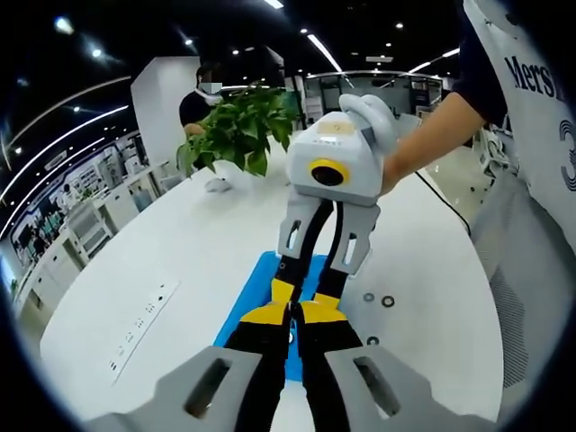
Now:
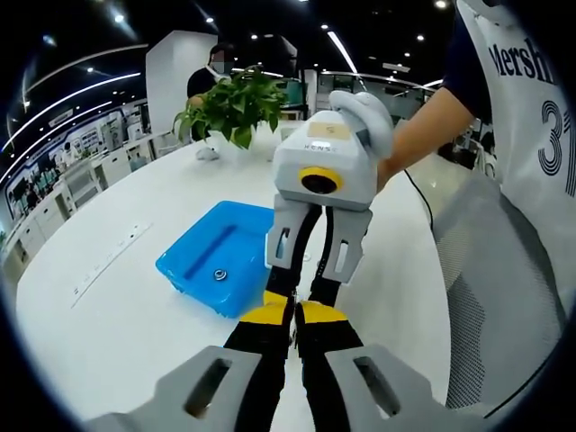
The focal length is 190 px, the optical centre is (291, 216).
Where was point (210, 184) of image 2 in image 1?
[232, 221]
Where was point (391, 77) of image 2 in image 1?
[376, 70]
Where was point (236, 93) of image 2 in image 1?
[242, 116]
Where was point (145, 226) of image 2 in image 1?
[172, 283]
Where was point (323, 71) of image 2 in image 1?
[308, 75]
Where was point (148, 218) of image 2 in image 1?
[172, 272]
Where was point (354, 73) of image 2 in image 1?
[338, 72]
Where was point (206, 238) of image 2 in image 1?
[257, 296]
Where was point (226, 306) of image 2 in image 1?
hidden
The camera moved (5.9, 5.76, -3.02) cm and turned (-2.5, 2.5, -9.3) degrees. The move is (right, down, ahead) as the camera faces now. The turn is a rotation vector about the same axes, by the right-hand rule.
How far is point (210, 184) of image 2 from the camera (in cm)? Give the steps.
Match in image 1: (232, 221)
Lens distortion: too large to triangulate
Estimated depth ~ 49.9 cm
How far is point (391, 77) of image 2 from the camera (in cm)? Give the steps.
Match in image 1: (376, 70)
Lens distortion: too large to triangulate
Estimated depth ~ 401.3 cm
